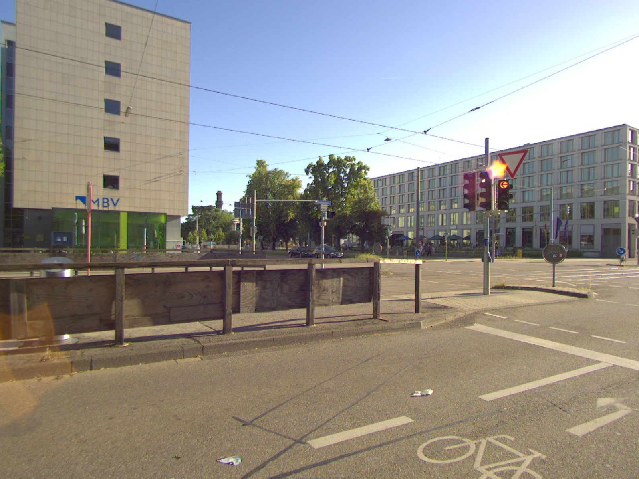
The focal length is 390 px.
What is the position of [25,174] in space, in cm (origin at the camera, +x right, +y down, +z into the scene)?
(-2434, -520, 3189)

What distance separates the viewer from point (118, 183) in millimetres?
35532

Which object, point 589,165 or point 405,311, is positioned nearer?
point 405,311

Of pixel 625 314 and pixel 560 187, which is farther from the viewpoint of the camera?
pixel 560 187

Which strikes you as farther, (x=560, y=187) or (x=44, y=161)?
(x=560, y=187)

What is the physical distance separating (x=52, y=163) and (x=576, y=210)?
79.0 meters

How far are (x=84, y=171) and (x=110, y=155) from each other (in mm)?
2534

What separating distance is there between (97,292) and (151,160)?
35641 millimetres

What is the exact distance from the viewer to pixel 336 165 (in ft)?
218

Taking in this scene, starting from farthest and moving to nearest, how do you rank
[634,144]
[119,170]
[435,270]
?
[634,144]
[119,170]
[435,270]

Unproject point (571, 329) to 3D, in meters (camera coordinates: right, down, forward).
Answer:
(4.45, 1.53, 7.07)

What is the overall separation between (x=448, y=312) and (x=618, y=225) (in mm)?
81345

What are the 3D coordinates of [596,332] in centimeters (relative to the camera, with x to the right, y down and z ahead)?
(475, 154, 689)

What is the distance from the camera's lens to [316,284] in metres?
6.62

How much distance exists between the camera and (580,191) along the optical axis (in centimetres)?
7740

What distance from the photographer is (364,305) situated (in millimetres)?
8456

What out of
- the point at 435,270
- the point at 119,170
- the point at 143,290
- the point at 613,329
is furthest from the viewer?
the point at 119,170

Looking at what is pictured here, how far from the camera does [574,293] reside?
11647 mm

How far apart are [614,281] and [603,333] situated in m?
11.2

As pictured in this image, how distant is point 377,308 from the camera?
8.17 meters

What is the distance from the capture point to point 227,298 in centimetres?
575

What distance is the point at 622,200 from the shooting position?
71.3m

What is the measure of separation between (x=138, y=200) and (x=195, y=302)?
34.8 metres
